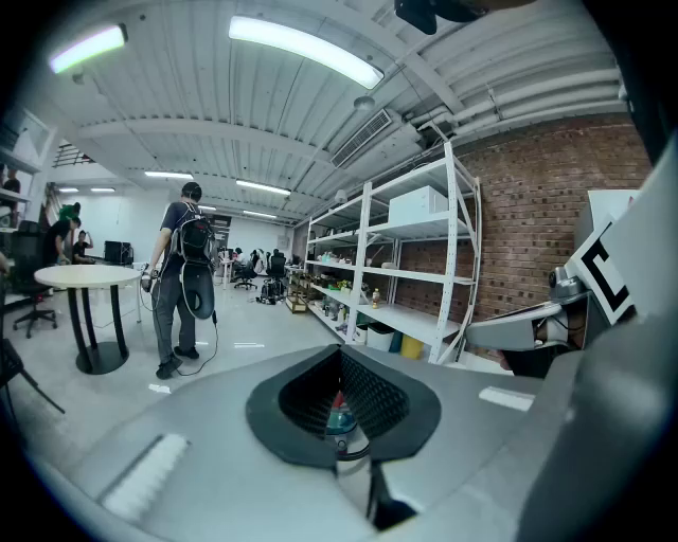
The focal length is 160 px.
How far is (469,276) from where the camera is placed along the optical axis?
127.3cm

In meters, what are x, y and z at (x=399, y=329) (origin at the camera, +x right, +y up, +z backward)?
(0.482, -0.482, -1.157)

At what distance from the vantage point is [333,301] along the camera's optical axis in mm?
2854

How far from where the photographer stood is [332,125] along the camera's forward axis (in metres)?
1.78

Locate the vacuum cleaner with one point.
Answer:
(339, 417)

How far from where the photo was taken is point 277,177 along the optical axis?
3.33 metres

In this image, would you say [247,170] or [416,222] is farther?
[247,170]

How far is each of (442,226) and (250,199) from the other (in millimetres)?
5645

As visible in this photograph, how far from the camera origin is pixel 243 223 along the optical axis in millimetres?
5326

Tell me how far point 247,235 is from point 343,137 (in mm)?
4888

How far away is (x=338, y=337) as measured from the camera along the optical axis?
2134 millimetres

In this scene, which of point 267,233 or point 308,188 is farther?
point 267,233

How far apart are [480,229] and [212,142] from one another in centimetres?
398.0

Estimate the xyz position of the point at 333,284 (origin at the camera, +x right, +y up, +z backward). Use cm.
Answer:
(-8.3, -26.8, -265.5)

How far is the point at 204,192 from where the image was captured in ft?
12.83

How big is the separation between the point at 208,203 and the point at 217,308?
438.7 cm

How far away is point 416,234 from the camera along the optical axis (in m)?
1.55

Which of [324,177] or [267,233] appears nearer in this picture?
[324,177]
